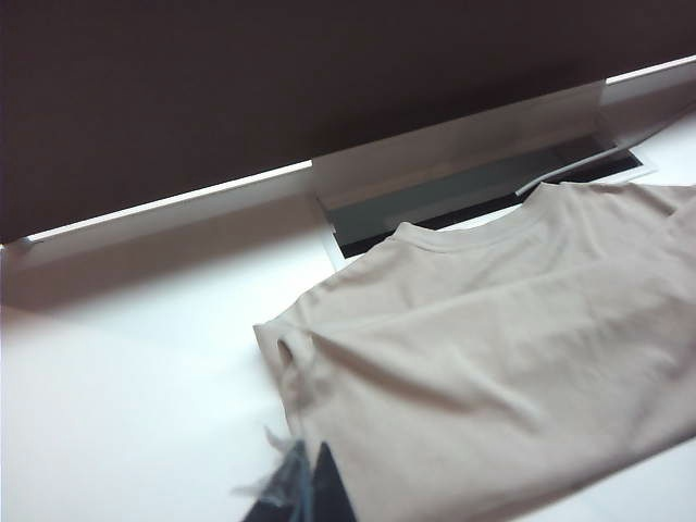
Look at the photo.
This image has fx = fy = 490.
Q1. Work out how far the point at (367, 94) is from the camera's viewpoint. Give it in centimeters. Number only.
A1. 49.7

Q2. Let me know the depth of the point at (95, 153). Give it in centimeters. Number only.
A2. 44.7

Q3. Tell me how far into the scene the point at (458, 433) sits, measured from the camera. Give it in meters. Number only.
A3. 0.375

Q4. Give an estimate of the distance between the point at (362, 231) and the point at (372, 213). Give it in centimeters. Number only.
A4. 2.7

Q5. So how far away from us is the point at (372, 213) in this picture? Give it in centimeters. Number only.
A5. 54.0

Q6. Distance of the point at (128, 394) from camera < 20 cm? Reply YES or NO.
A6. NO.

